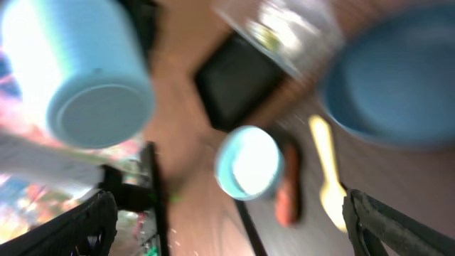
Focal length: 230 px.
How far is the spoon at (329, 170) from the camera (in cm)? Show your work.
Physical span ≈ 16.3 cm
Edges: (322, 118), (337, 227)
Span in the image = √((337 - 322)² + (227 - 118)²) = 110 px
Depth = focal length · physical span / span in the image = 230 · 16.3 / 110 = 34.1 cm
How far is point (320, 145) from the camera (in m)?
0.353
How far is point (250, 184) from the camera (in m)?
0.404
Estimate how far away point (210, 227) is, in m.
0.443
